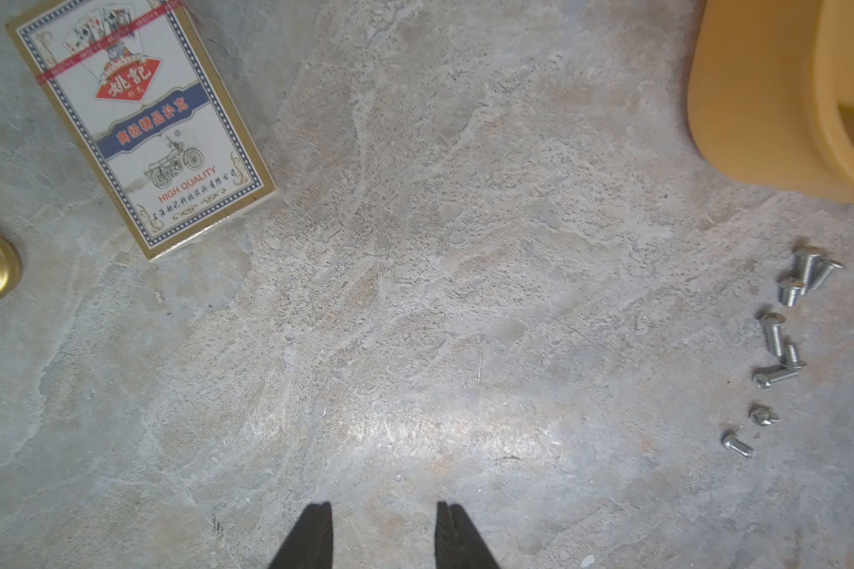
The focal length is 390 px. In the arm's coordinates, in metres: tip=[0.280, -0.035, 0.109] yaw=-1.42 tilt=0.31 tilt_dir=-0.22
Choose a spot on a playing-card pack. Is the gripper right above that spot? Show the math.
Playing-card pack: at (141, 103)
Where the gripper would land: (369, 364)
Offset right in the picture ≈ -0.081 m
Offset up in the picture ≈ 0.104 m
Picture right, in the arm's axes = (cos(yaw), sin(yaw)) = (cos(-1.42), sin(-1.42)) = (0.150, -0.989)
Picture up, in the arm's axes = (-sin(yaw), cos(yaw)) = (0.989, 0.150)
Move = offset right * picture right + offset up * picture up = -0.081 * (0.150, -0.989) + 0.104 * (0.989, 0.150) = (0.091, 0.096) m
Goal = tip + move = (0.280, -0.035) + (0.091, 0.096) = (0.371, 0.061) m
Length of the move = sqrt(0.091^2 + 0.096^2) = 0.132 m
Lined up (within 0.02 m)? 0.132 >= 0.02, so no
